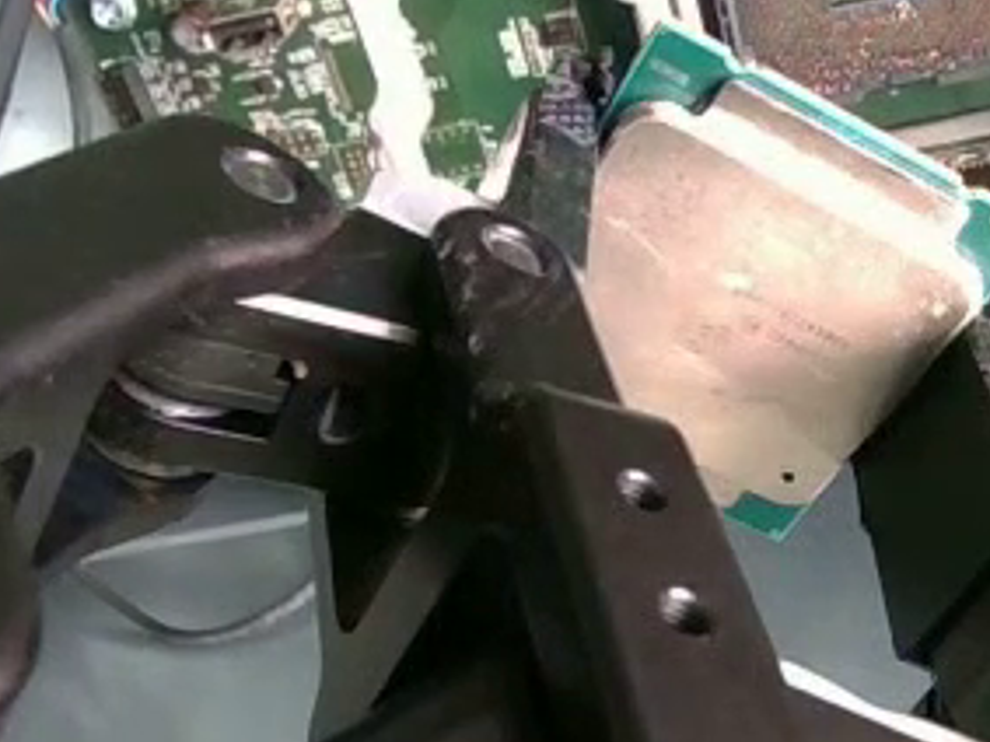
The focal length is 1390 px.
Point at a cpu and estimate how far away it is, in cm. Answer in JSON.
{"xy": [774, 302], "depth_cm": 14.6}
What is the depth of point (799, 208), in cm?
14.3
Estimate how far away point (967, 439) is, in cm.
13.7
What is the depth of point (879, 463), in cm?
15.1
